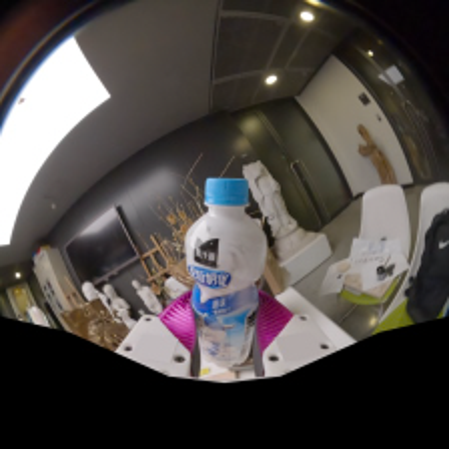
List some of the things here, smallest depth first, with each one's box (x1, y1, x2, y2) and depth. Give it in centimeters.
- white pedestal: [281, 235, 333, 285]; 189.9 cm
- white statue: [82, 283, 114, 317]; 206.7 cm
- white statue: [243, 160, 317, 263]; 209.8 cm
- white statue: [132, 281, 162, 315]; 214.6 cm
- black television: [66, 208, 138, 285]; 227.6 cm
- wooden easel: [140, 235, 168, 283]; 237.5 cm

